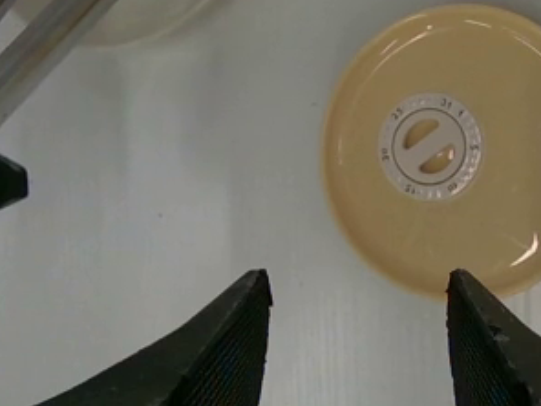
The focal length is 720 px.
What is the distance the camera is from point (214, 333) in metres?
0.106

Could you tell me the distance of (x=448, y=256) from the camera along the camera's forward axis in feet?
0.904

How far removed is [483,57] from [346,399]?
15.8 cm

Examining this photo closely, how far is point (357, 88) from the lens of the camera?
29.2cm

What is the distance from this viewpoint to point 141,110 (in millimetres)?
369

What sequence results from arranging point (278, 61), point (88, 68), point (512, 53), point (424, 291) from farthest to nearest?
point (88, 68) > point (278, 61) > point (424, 291) > point (512, 53)

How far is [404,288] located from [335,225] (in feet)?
0.153

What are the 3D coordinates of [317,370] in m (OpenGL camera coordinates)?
(0.021, -0.075, -0.323)

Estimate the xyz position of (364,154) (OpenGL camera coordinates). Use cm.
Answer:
(3.9, 2.0, -29.2)

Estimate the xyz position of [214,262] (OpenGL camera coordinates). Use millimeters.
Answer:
(-26, -28, -349)

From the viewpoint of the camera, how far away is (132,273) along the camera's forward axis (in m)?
0.378

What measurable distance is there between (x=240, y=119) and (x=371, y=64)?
76mm

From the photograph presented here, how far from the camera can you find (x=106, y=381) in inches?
3.60

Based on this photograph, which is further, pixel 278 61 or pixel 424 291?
pixel 278 61

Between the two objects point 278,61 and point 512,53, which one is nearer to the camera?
point 512,53

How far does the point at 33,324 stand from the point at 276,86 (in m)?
0.200

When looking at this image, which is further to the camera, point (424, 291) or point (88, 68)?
point (88, 68)

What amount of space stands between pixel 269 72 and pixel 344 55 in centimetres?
3.8

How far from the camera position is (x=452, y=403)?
0.949 ft

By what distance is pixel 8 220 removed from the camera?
424 millimetres

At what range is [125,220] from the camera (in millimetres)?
378

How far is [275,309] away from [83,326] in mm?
120

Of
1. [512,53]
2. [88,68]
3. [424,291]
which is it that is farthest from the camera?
[88,68]
